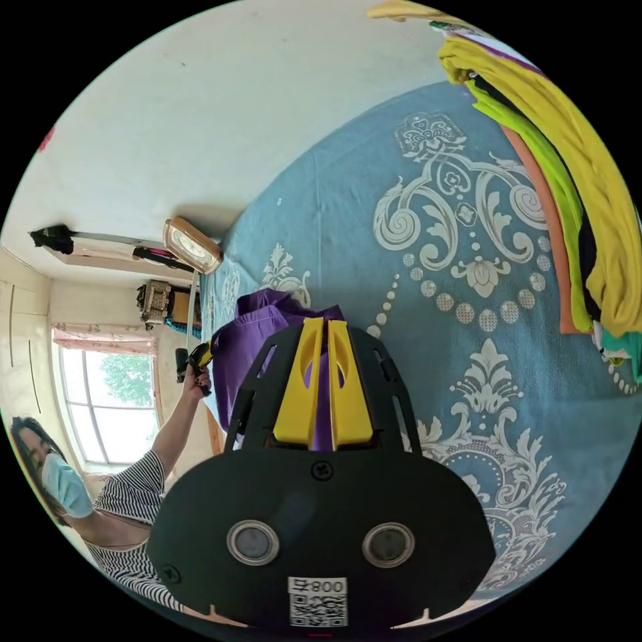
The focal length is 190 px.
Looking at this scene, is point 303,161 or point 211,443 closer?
point 303,161

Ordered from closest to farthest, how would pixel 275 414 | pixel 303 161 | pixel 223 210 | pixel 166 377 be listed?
pixel 275 414, pixel 303 161, pixel 223 210, pixel 166 377

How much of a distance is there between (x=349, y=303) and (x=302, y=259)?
0.453ft

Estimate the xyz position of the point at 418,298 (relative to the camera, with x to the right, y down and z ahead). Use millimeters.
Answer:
(97, -26, 175)

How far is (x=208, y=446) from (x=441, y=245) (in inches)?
153.53

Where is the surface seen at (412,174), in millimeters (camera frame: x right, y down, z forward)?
(112, -190, 176)

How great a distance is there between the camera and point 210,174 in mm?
402

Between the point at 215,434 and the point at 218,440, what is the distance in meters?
0.123

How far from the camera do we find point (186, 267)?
0.989m

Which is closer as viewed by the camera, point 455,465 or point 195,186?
point 455,465

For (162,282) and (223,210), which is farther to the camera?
(162,282)

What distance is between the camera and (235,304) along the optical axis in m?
0.582

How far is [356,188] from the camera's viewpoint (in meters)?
0.239

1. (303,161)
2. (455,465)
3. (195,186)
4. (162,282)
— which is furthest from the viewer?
(162,282)

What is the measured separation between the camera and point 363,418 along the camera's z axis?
64 millimetres

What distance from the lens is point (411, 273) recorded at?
182mm

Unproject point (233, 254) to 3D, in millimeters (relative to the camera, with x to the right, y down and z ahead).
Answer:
(-345, -266, 636)

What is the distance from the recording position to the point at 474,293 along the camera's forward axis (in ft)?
0.444

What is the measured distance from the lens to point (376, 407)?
6.7cm

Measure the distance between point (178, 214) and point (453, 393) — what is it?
100.2 centimetres

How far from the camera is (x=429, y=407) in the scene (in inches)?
6.11

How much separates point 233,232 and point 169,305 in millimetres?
1840

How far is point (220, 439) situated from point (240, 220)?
3341 millimetres
